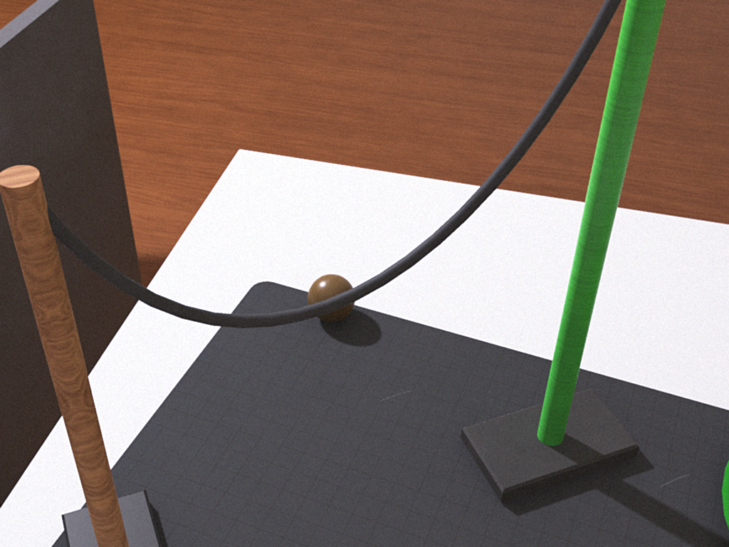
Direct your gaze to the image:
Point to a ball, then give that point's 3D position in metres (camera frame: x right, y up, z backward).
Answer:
[327,290], at (-0.032, -0.015, -0.817)

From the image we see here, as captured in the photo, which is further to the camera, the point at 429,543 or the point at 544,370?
the point at 544,370

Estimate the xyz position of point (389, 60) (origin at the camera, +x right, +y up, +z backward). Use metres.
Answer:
(0.071, 0.598, -2.626)

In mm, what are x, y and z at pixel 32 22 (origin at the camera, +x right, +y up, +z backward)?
(-319, 241, -901)

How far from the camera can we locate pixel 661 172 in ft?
7.247

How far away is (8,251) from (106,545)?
17.08 inches

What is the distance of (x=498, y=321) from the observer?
851 millimetres

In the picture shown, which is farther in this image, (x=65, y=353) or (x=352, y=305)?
(x=352, y=305)

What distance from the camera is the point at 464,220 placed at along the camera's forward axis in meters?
0.544

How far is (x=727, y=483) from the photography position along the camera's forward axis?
0.696 m

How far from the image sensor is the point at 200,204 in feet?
6.808

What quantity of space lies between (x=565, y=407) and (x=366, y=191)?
15.54 inches

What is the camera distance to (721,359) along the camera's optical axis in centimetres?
81.9

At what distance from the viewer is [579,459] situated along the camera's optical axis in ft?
2.328

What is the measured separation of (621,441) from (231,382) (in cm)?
31.8

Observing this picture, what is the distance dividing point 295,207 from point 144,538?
16.74 inches

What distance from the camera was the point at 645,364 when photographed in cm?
81.2

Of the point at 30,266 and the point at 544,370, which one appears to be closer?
the point at 30,266
